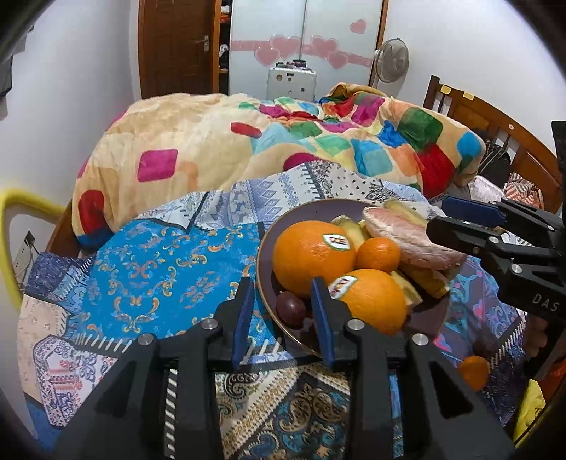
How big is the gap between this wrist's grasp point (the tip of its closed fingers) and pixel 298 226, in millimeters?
52

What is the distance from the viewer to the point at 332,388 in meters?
0.125

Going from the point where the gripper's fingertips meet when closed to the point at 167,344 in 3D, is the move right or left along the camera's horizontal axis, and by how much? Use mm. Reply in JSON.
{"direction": "left", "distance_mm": 43}

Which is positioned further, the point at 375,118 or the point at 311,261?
the point at 375,118

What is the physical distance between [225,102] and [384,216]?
74.5 centimetres

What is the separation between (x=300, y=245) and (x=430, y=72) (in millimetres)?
1862

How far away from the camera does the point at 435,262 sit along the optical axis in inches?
5.41

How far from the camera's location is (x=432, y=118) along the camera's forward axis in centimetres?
50.7

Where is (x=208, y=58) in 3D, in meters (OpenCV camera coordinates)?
(-0.790, -1.790, 1.669)

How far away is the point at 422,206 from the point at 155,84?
266.3cm

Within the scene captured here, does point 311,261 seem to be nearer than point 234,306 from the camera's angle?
No

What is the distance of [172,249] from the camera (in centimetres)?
20.3

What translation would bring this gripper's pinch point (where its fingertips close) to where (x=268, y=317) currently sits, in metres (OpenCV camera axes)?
(-0.013, 0.038, 0.038)

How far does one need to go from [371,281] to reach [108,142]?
2.084 ft

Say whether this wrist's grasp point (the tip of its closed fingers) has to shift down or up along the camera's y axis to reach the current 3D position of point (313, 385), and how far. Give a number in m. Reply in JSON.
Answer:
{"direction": "down", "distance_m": 0.080}

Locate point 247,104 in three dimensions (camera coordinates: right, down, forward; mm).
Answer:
(-132, -449, 690)

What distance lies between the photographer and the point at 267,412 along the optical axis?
0.110 metres

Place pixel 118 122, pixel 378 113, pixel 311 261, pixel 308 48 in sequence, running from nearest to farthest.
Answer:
pixel 311 261, pixel 118 122, pixel 378 113, pixel 308 48

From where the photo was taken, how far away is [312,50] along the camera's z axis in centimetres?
142.7

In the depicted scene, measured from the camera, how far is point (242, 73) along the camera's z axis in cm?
148.7

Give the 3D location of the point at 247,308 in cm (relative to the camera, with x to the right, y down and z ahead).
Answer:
(-1.7, 3.9, 9.9)

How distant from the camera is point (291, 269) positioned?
0.148m

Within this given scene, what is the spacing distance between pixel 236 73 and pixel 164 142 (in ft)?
5.055

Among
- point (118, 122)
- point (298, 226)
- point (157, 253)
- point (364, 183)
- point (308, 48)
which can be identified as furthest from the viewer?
point (308, 48)

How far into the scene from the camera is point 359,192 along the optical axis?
1.232 ft

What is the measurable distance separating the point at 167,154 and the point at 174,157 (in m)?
0.023
